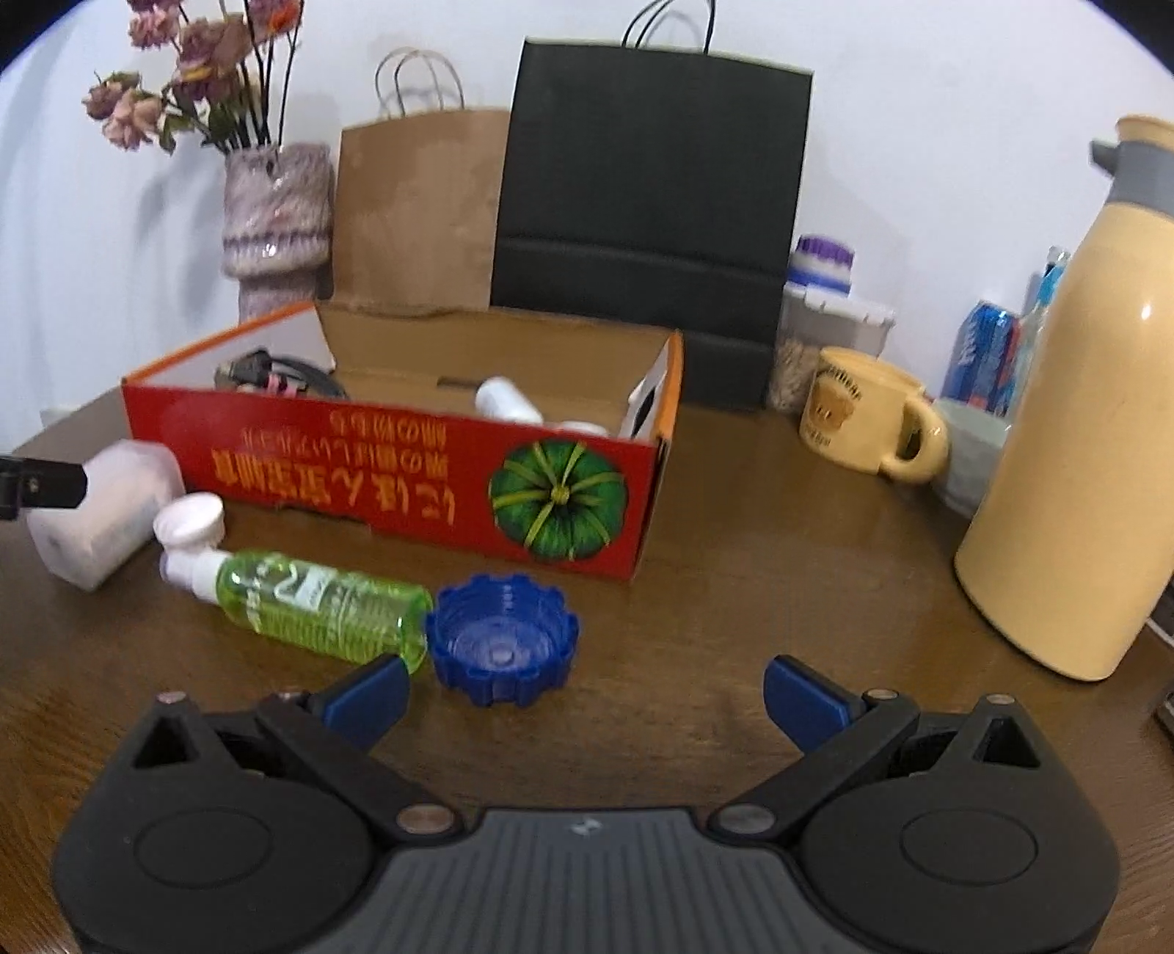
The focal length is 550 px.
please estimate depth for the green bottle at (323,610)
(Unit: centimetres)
Estimated at 17.3 cm.
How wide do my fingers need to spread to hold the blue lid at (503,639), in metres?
My estimate is 0.052 m.
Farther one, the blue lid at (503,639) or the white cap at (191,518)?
The white cap, by depth.
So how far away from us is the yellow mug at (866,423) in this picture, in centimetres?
Roughly 38.5 cm from the viewpoint.
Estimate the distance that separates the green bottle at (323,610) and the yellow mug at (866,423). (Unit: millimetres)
I'd say 393 mm.
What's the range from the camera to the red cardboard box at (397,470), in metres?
I'd say 0.238 m.
